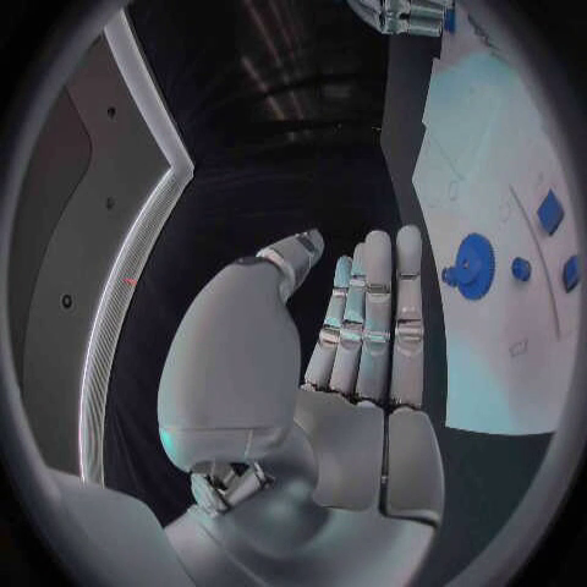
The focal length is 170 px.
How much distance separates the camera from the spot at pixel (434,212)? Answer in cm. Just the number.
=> 23.0
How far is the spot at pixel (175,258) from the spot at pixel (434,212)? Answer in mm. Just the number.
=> 996
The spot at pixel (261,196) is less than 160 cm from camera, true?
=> yes
